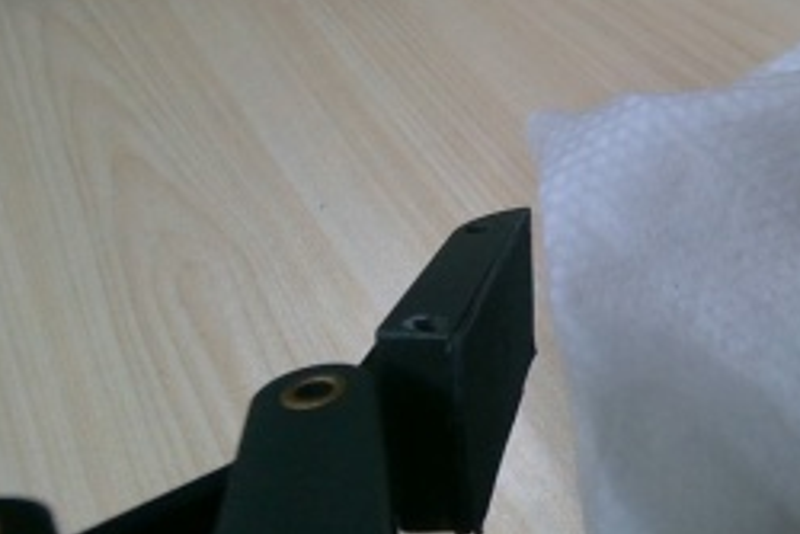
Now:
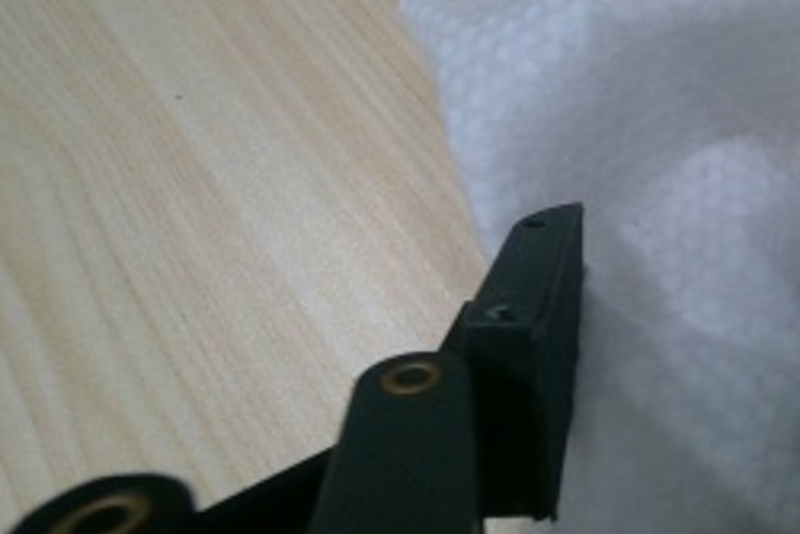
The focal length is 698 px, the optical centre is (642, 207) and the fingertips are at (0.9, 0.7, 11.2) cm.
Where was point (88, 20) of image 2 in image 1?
[253, 148]
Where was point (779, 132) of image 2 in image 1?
out of view
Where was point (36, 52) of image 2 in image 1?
[217, 174]
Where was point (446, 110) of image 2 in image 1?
[543, 197]
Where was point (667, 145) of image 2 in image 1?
[712, 224]
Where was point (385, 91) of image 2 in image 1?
[478, 199]
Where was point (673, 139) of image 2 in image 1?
[717, 219]
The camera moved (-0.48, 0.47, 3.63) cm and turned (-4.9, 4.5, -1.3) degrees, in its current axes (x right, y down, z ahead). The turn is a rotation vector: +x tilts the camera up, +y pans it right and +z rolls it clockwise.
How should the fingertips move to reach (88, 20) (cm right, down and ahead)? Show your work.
In image 1: (253, 148)
Lens distortion: small
Without the rotation = (253, 148) rotated by (4.9, -4.5, 1.3) degrees = (175, 73)
Disparity in x = 175 - 88 = 87 px
Pixels from centre = 175 - 642 = -467 px
Depth = (focal length * move right - pixels from centre * move ahead) / disparity = (698 * (-0.48) - (-467) * 3.63) / 87 = (-335.04 - (-1695.21)) / 87 = 1360.17 / 87 = 15.6 cm
Right of the camera = (x - centre x) * depth / focal length = (88 - 642) * 15.6 / 698 = -12.4 cm
Down from the camera = (y - centre y) * depth / focal length = (20 - 207) * 15.6 / 698 = -4.2 cm
From the fingertips = (right, down, depth) - fingertips = (-12.4, -4.2, 15.6) - (0.9, 0.7, 11.2) = (-13.3, -4.9, 4.4) cm
Would closing now pinch that exact spot? no
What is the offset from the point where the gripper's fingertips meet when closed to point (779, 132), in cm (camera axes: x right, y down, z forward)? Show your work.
In image 1: out of view, so can't triangulate
Estimated depth ~ 11.1 cm
Right of the camera = (x - centre x) * depth / focal length = (779 - 642) * 11.1 / 698 = 2.2 cm
Down from the camera = (y - centre y) * depth / focal length = (132 - 207) * 11.1 / 698 = -1.2 cm
From the fingertips = (right, down, depth) - fingertips = (2.2, -1.2, 11.1) - (0.9, 0.7, 11.2) = (1.3, -1.9, -0.1) cm
Would closing now pinch that exact spot? no
